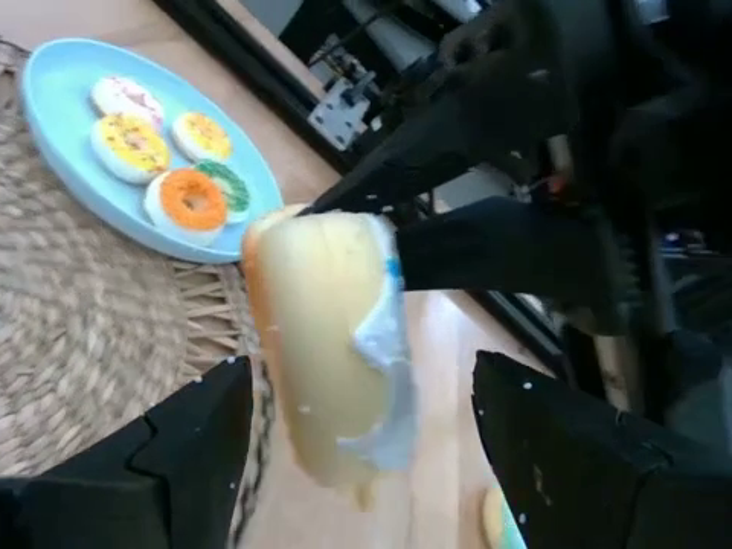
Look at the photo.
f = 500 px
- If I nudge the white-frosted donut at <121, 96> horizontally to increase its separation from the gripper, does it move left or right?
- left
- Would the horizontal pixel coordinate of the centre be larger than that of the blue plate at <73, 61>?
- yes
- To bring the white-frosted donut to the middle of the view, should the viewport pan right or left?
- left
